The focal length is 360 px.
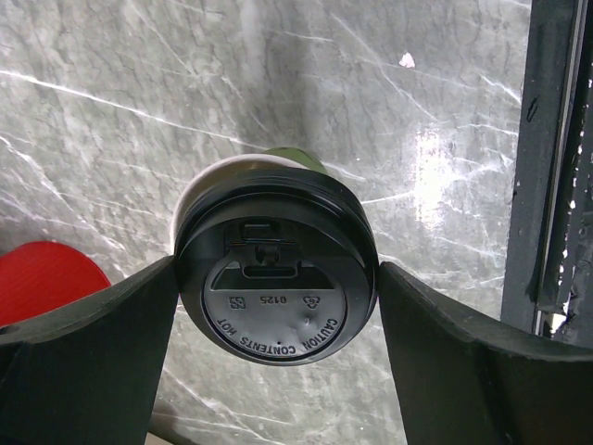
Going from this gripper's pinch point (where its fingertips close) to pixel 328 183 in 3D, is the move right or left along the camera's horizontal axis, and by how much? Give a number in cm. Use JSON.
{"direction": "right", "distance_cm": 1.9}

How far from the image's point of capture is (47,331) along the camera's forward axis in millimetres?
74

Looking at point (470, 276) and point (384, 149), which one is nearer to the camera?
point (384, 149)

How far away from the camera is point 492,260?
0.900ft

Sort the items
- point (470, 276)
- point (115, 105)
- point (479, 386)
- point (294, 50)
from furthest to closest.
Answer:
point (470, 276) > point (115, 105) > point (294, 50) > point (479, 386)

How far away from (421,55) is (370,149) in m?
0.066

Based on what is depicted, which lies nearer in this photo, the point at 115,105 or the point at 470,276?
the point at 115,105

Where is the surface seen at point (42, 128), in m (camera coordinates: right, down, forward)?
(-0.188, -0.071, 0.266)

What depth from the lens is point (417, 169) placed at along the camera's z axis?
25.4 centimetres

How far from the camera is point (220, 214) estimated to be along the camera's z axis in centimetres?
13.1

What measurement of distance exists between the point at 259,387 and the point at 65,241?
0.703ft

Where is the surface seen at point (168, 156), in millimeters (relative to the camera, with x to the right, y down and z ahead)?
(-93, -50, 265)

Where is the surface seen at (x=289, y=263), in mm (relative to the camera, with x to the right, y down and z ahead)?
(-2, 15, 136)

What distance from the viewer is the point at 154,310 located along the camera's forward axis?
11.9cm

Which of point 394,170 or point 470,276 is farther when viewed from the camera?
point 470,276

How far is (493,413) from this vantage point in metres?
0.065

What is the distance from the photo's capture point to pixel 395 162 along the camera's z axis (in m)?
0.254

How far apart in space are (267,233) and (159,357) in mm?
57

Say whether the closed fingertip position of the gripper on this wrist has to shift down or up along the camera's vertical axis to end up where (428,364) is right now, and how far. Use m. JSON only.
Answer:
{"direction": "down", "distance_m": 0.019}

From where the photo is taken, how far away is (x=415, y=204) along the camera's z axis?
0.263 meters

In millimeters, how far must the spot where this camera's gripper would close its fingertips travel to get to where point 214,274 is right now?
27

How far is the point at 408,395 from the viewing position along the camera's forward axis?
0.112 meters

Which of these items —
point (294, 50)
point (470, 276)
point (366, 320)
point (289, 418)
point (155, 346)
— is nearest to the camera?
point (155, 346)

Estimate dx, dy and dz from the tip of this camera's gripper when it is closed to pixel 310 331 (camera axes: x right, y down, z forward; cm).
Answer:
(1.2, 2.6, 0.1)

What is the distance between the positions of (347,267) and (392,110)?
0.486 feet

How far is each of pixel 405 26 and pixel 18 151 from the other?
29.2 cm

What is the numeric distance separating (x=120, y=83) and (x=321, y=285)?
8.22 inches
